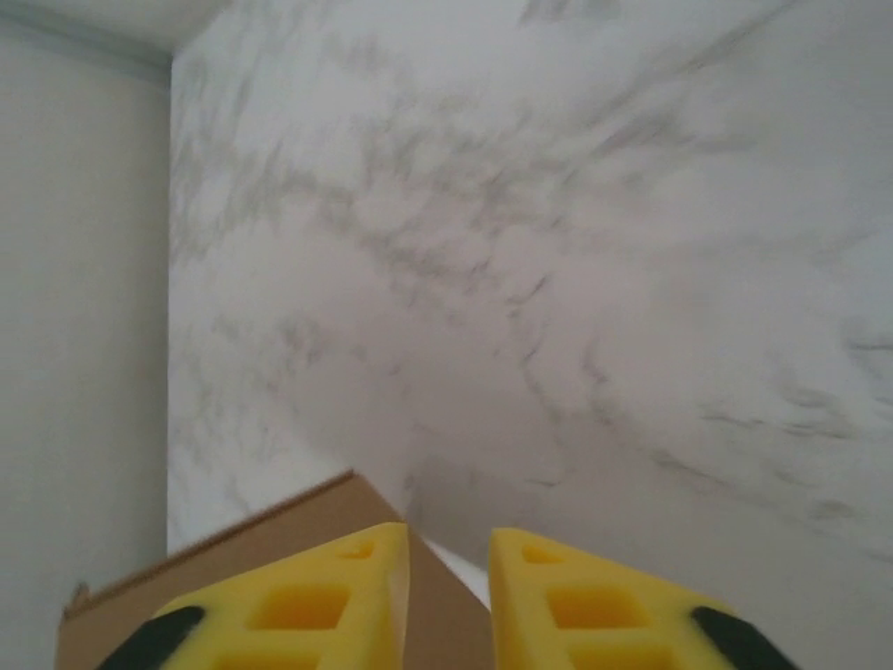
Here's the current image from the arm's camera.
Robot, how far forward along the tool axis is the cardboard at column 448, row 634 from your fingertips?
8cm
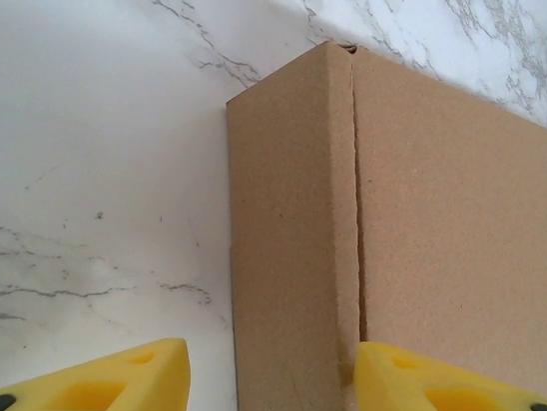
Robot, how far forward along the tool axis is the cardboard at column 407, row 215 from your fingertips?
3cm
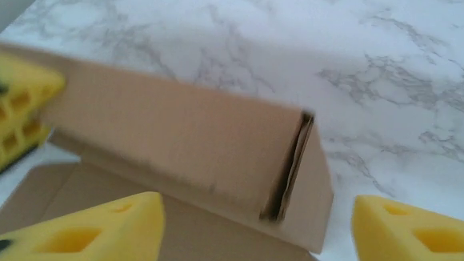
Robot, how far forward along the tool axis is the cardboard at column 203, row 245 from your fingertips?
12cm
